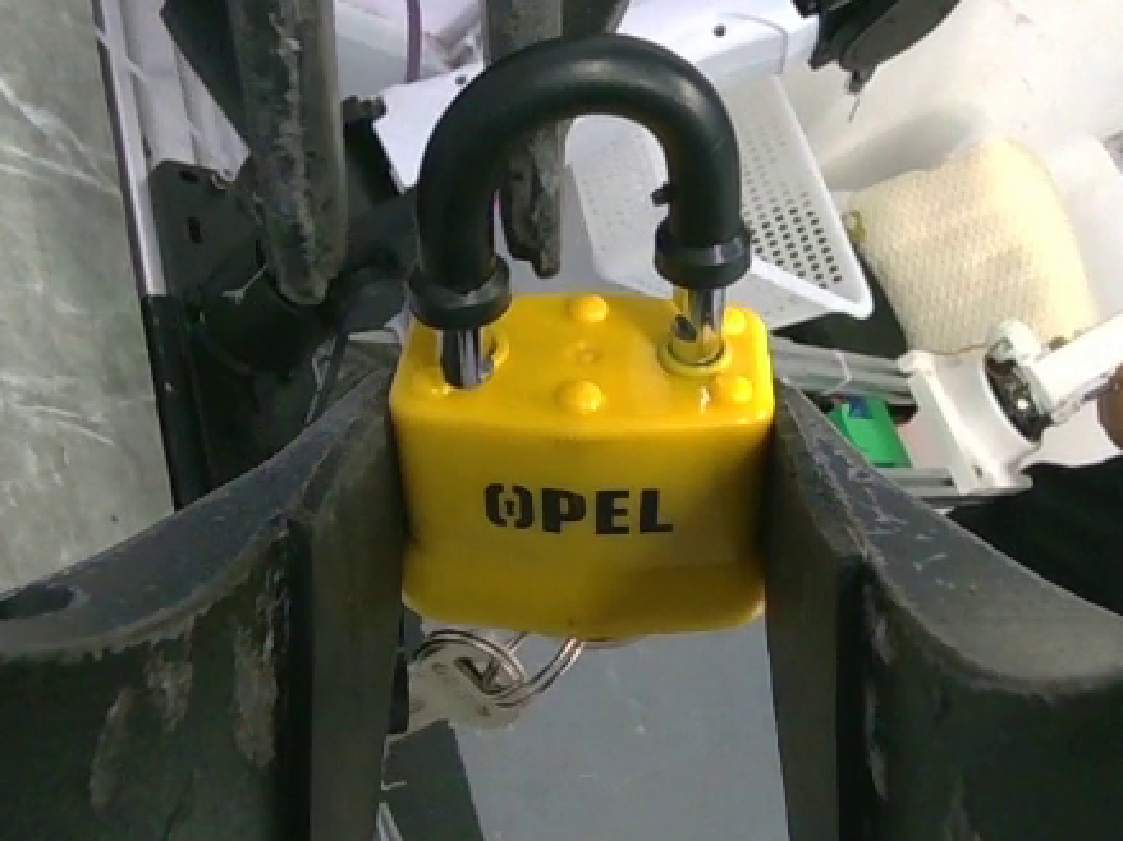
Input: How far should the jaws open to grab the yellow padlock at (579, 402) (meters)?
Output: About 0.042 m.
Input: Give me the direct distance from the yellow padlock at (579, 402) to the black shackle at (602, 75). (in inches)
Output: Estimated: 1.5 in.
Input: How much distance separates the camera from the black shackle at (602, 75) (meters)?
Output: Its depth is about 0.106 m.
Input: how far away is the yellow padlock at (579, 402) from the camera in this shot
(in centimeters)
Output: 12.3 cm or so.
